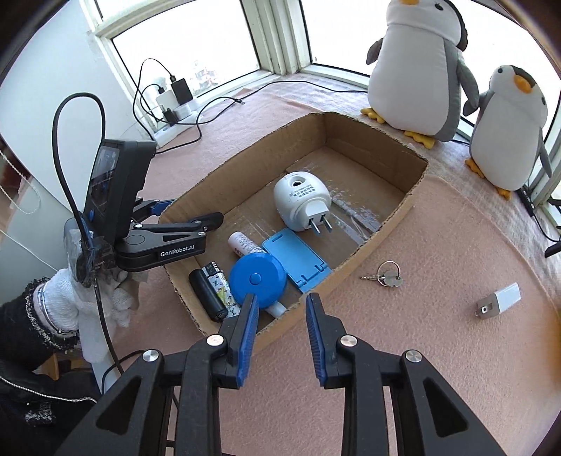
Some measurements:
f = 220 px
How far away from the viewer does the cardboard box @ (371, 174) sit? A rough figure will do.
25 cm or so.
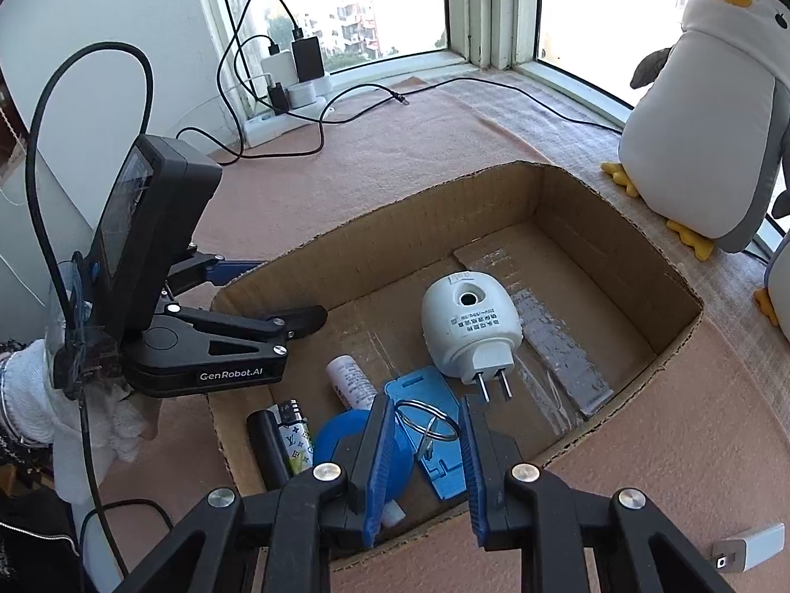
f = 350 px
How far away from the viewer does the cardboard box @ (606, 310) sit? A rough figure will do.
23 cm or so.
